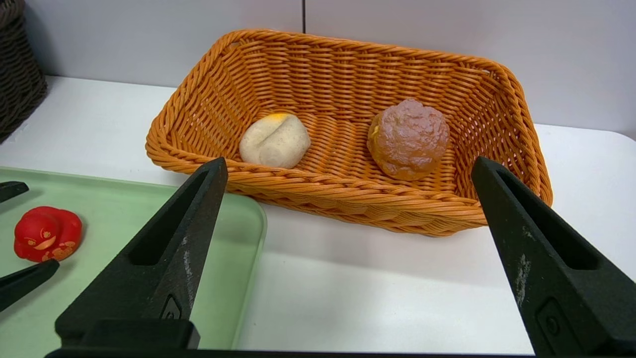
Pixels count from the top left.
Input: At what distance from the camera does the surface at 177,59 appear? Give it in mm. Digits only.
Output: 392
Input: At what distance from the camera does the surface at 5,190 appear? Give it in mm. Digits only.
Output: 289
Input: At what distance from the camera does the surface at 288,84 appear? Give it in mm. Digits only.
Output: 365
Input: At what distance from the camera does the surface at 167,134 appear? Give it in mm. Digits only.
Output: 251
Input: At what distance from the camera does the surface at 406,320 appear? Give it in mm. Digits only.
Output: 254
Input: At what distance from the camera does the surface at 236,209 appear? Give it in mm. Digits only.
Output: 310
